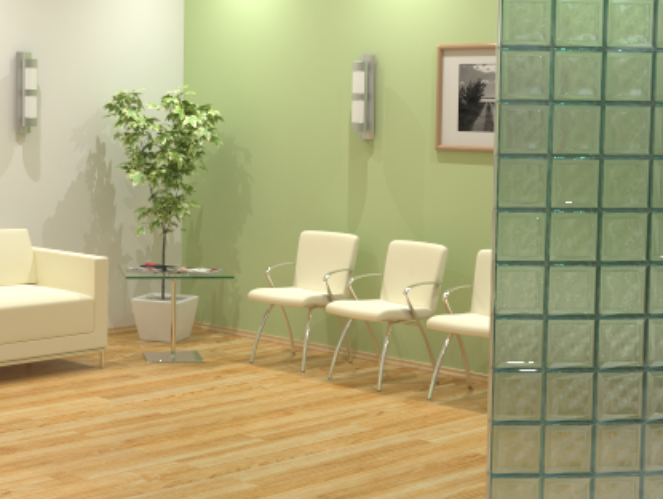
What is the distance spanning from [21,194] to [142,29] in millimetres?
1672

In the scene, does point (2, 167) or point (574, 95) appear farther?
point (2, 167)

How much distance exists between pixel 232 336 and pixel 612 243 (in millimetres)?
5712

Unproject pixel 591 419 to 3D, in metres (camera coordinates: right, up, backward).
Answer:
(0.97, -0.63, -5.48)

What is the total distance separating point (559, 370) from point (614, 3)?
1.38 m

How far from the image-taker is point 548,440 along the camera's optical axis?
5454mm

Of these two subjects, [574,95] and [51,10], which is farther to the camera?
[51,10]

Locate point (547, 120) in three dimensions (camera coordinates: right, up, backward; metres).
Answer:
(0.79, 0.48, -5.33)

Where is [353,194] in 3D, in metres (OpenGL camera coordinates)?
(0.15, 0.39, -10.00)

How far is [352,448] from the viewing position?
746cm

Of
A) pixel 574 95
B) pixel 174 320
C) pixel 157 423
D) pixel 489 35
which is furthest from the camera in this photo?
pixel 174 320

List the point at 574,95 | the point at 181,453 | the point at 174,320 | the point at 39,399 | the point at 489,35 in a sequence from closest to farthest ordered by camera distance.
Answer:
the point at 574,95, the point at 181,453, the point at 39,399, the point at 489,35, the point at 174,320

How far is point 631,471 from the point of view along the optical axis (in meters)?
5.54

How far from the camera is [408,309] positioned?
9.06 m

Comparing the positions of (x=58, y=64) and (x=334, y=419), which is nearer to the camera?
(x=334, y=419)

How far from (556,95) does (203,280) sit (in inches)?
241

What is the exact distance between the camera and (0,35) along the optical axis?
9.79 metres

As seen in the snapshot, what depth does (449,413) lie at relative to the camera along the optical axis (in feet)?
27.5

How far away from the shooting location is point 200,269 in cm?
975

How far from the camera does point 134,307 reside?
10.5 metres

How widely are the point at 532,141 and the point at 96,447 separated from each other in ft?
10.2

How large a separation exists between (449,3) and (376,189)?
54.5 inches

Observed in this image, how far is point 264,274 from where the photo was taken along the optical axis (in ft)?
34.9
